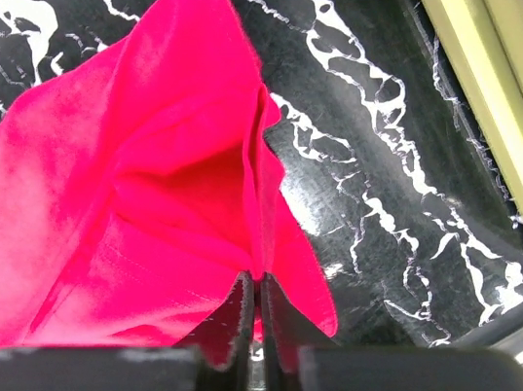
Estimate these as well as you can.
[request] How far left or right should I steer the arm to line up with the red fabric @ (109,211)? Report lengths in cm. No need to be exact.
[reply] 9 to the left
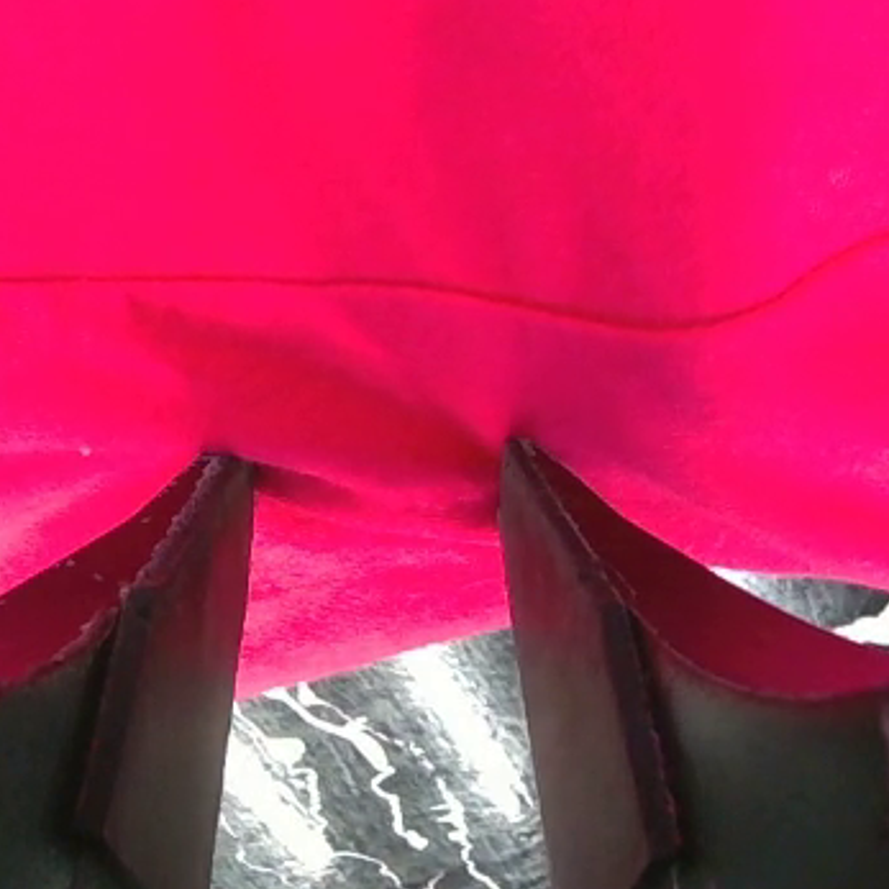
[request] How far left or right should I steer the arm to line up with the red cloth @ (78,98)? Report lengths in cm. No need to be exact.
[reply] 4 to the left
